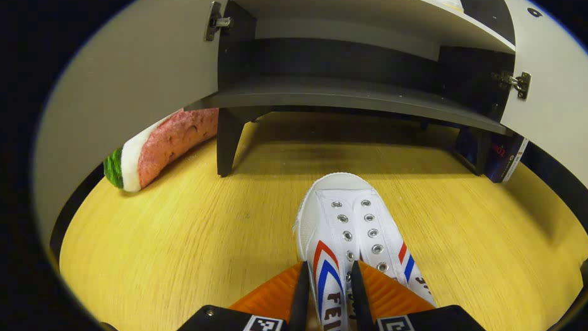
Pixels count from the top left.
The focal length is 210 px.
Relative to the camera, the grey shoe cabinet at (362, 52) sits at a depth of 38 cm.
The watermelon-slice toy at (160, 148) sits 28 cm from the camera.
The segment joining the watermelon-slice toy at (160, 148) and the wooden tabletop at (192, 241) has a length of 18 cm.
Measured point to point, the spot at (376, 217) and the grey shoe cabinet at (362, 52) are 43 cm apart.
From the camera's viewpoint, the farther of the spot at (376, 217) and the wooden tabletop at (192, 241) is the wooden tabletop at (192, 241).
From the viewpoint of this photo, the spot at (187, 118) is 31 cm away.
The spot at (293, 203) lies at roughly 24 cm from the camera.
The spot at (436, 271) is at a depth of 14 cm.
